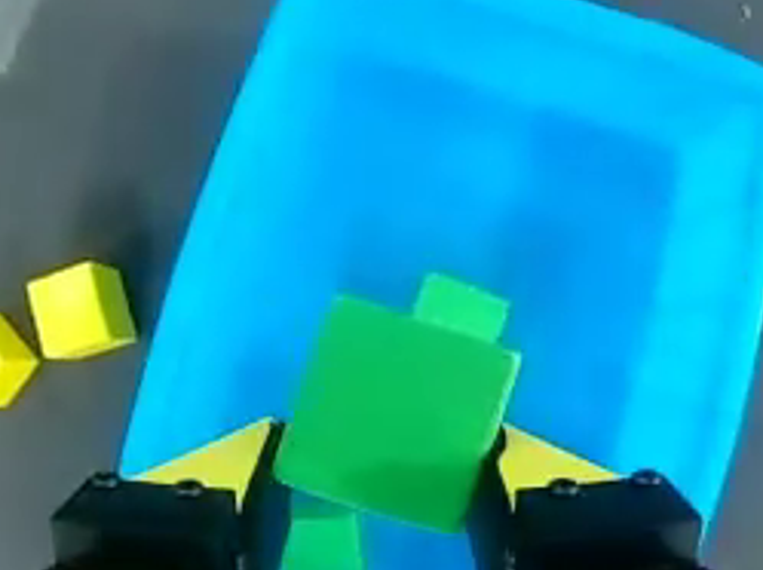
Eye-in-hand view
Suppose I mirror this picture across its vertical axis. Would the yellow cube seen at 84,320 then appear on the left or right?
(A) left
(B) right
Answer: (B)
If the yellow cube seen at 84,320 were slid straight toward the green cube seen at 402,396, would it move right or left across the image?
(A) right
(B) left
Answer: (A)
If an ultrasonic sensor beside the lens pinged both, which echo would return first: the green cube seen at 402,396 or the yellow cube seen at 84,320?
(A) the yellow cube
(B) the green cube
Answer: (B)
Which half of a mirrored copy of this photo contains the part of the blue plastic bin seen at 540,145, left or right?
(A) right
(B) left
Answer: (B)
